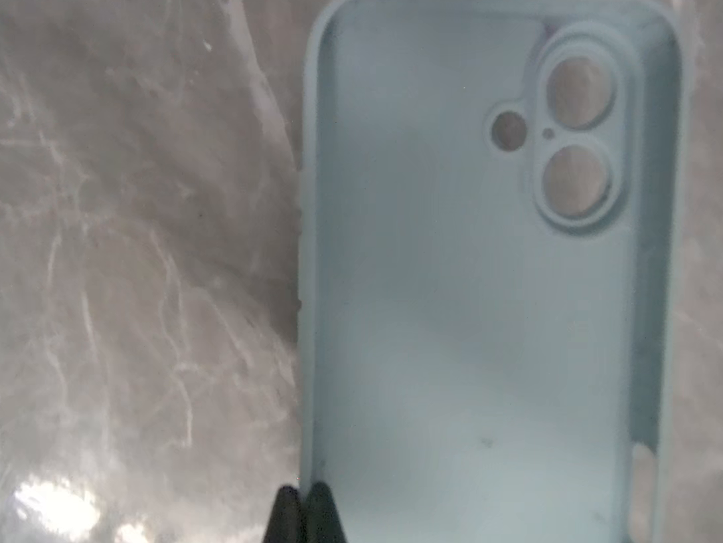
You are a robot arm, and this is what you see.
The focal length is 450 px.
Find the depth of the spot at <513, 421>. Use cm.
13.2 cm

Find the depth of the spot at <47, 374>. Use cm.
11.4 cm

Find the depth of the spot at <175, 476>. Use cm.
12.6 cm

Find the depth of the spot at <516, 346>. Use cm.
12.9 cm

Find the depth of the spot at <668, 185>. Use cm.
13.5 cm

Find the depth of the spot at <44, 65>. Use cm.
10.4 cm

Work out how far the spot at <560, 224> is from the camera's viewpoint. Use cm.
12.9 cm

